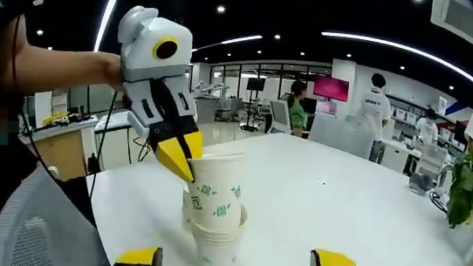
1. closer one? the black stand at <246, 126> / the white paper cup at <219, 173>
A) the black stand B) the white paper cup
B)
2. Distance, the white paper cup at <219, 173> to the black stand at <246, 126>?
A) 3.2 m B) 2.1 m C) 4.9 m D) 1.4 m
C)
